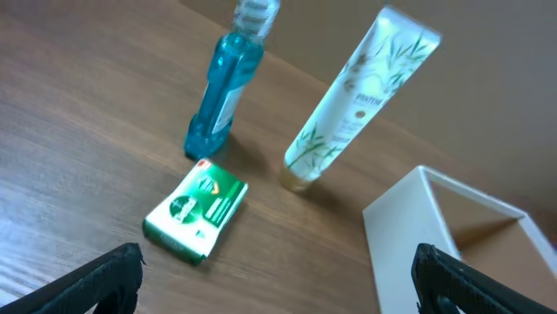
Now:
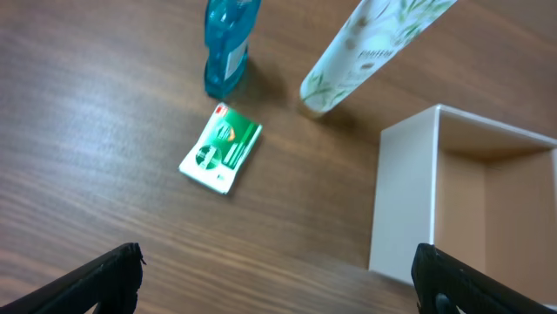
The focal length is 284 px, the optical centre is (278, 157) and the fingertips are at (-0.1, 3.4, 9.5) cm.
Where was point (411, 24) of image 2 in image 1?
[397, 73]
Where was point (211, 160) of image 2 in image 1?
[190, 213]
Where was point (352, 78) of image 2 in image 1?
[345, 129]
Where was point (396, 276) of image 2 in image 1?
out of view
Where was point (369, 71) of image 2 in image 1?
[361, 121]
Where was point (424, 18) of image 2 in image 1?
[405, 68]
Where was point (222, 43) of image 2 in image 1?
[228, 75]
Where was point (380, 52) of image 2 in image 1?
[372, 100]
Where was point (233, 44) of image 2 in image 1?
[237, 81]
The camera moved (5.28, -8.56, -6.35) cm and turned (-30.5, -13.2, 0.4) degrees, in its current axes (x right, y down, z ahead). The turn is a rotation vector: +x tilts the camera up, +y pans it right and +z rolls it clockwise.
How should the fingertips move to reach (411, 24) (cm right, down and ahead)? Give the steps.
In image 1: (397, 73)
Lens distortion: small
Corrected for the turn = (397, 73) rotated by (30.5, 13.2, -0.4) degrees = (566, -194)
Shift in y = -194 - 24 = -218 px
Pixels from centre = -194 - 157 = -351 px
Depth = (focal length * move down - pixels from centre * move ahead) / shift = (284 * (-8.56) - (-351) * (-6.35)) / (-218) = (-2431.04 - 2228.85) / (-218) = -4659.89 / (-218) = 21.4 cm
Right of the camera: about 10.2 cm
Down from the camera: about -10.1 cm
From the fingertips = (right, down, depth) - fingertips = (10.2, -10.1, 21.4) - (-0.1, 3.4, 9.5) = (10.3, -13.5, 11.9) cm
If I closed now, would that point be between the fingertips? no
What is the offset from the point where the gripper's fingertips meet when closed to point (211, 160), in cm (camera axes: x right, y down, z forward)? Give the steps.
In image 1: (190, 213)
Lens distortion: small
Corrected for the turn = (190, 213) rotated by (30.5, 13.2, -0.4) degrees = (257, 58)
Shift in y = 58 - 160 = -102 px
Pixels from centre = 58 - 157 = -99 px
Depth = (focal length * move down - pixels from centre * move ahead) / shift = (284 * (-8.56) - (-99) * (-6.35)) / (-102) = (-2431.04 - 628.65) / (-102) = -3059.69 / (-102) = 30.0 cm
Right of the camera = (x - centre x) * depth / focal length = (211 - 278) * 30.0 / 284 = -7.1 cm
Down from the camera = (y - centre y) * depth / focal length = (160 - 157) * 30.0 / 284 = 0.3 cm
From the fingertips = (right, down, depth) - fingertips = (-7.1, 0.3, 30.0) - (-0.1, 3.4, 9.5) = (-7.0, -3.1, 20.5) cm
If I closed now, would that point be between the fingertips? no
